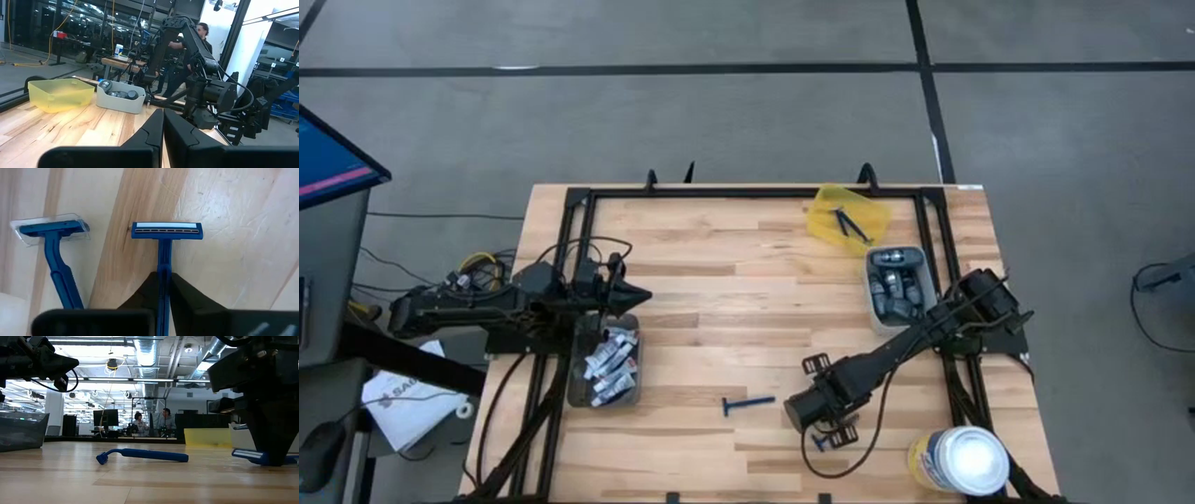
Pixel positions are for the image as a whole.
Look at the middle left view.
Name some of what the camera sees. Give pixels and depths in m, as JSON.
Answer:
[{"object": "dark-blue razor", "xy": [167, 230], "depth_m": 0.084}]

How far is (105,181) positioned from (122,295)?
0.225 feet

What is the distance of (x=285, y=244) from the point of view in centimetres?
8.7

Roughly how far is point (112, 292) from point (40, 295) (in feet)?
0.170

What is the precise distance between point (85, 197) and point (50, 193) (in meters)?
0.019

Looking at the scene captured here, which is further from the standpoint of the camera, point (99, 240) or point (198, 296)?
point (99, 240)

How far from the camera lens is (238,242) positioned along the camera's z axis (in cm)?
8.8

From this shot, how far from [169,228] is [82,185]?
2.04 inches

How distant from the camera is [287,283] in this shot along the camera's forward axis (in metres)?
0.094

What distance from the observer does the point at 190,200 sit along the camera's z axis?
0.267ft

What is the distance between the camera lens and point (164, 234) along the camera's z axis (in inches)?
3.28

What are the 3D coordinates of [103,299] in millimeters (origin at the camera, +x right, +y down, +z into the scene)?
(-31, 32, 102)

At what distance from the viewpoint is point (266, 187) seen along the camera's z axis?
0.079 m

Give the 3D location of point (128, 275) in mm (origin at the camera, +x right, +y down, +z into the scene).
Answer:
(-13, 14, 96)

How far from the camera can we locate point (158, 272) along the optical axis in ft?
0.308

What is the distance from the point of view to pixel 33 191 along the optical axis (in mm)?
82
